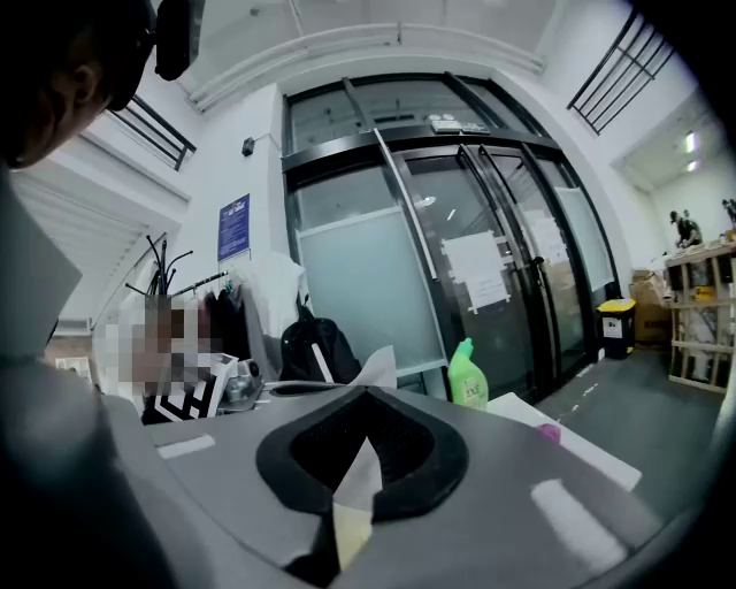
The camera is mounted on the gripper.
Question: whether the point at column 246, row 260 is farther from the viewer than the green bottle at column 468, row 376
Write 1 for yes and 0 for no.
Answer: 1

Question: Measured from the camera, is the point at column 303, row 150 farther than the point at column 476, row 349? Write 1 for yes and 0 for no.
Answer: 1

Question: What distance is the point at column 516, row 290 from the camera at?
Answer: 1142 millimeters.

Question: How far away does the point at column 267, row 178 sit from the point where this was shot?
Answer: Approximately 1032 millimeters.

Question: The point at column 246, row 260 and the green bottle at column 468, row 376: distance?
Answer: Straight line: 1239 millimeters.

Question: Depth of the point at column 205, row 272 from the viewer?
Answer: It's about 992 millimeters away.

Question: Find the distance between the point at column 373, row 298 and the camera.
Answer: The point at column 373, row 298 sits about 1262 millimeters away.

